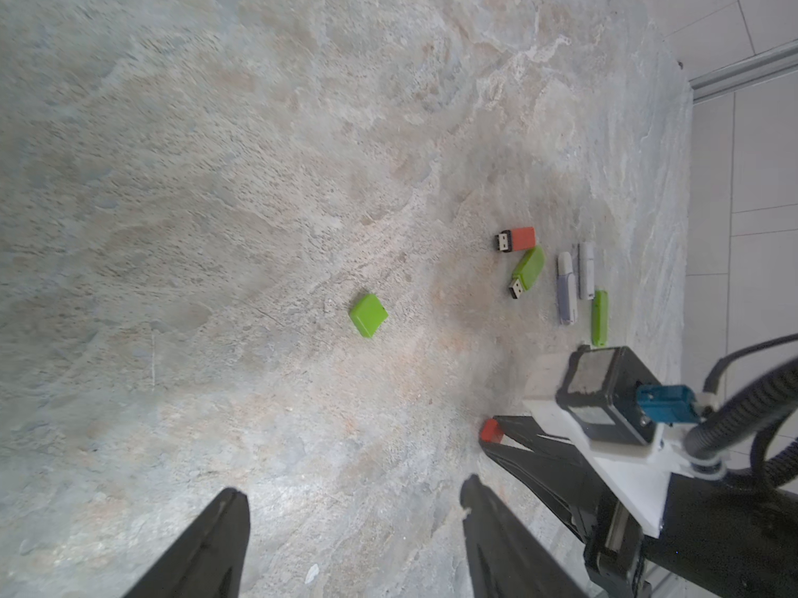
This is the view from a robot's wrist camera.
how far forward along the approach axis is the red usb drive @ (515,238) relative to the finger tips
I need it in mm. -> 212
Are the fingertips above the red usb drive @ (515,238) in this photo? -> no
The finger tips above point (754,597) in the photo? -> yes
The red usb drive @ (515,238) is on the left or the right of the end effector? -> right
